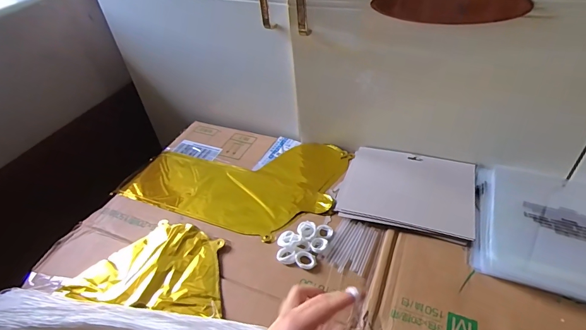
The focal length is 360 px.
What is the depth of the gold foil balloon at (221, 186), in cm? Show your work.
Opposite edges: (117, 190), (341, 177)
Actual size ≈ 41.0 cm
Size in the image = √((341 − 117)² + (190 − 177)²) = 224 px
Depth = focal length × actual size ÷ size in the image = 360 × 41.0 ÷ 224 = 65.9 cm
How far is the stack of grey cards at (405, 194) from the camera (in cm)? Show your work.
Opposite edges: (339, 185), (475, 211)
Actual size ≈ 22.6 cm
Size in the image = √((475 − 339)² + (211 − 185)²) = 138 px
Depth = focal length × actual size ÷ size in the image = 360 × 22.6 ÷ 138 = 59.0 cm
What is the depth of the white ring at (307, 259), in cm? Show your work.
Opposite edges: (294, 260), (316, 260)
Actual size ≈ 3.1 cm
Size in the image = 316 − 294 = 22 px
Depth = focal length × actual size ÷ size in the image = 360 × 3.1 ÷ 22 = 50.7 cm
